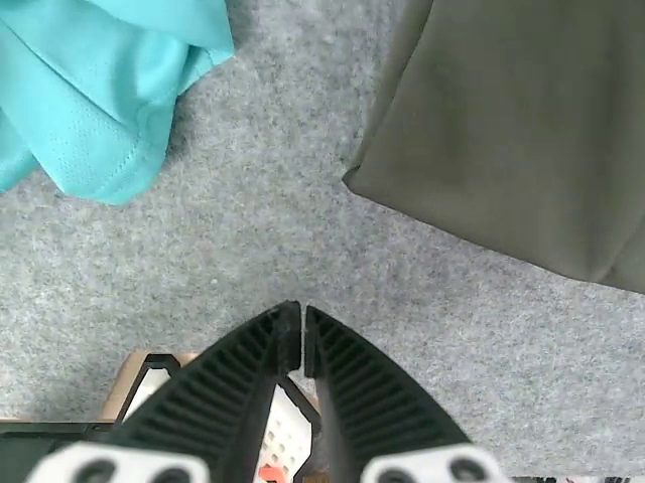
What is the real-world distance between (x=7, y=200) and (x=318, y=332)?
179 mm

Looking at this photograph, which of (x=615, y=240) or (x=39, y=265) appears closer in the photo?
(x=615, y=240)

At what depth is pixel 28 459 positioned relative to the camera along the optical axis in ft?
0.84

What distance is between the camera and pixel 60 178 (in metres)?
0.16

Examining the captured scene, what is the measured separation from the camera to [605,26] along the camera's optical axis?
147 millimetres

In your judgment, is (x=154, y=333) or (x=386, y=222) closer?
(x=386, y=222)

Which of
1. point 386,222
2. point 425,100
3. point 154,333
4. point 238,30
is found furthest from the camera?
point 154,333

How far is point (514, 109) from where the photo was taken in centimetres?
15.7

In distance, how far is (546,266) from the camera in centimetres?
18.6

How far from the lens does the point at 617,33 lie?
0.15 metres

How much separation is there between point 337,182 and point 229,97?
2.30 inches

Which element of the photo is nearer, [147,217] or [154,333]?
[147,217]

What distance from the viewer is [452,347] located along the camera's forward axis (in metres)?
0.24

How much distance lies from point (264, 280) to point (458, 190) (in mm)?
106

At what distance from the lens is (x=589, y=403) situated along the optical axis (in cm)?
25.8

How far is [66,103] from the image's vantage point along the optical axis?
0.15 metres

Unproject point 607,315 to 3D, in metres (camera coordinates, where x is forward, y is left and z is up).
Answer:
(0.233, -0.140, -0.038)

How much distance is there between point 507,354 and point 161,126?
0.20m

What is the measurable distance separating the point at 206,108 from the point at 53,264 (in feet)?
0.37

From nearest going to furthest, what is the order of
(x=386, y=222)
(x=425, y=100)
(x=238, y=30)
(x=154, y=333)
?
(x=425, y=100) < (x=238, y=30) < (x=386, y=222) < (x=154, y=333)

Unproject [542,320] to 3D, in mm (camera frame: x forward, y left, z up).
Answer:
(235, -108, -40)

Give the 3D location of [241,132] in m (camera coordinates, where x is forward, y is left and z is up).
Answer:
(0.197, 0.040, 0.048)

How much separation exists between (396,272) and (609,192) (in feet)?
0.32
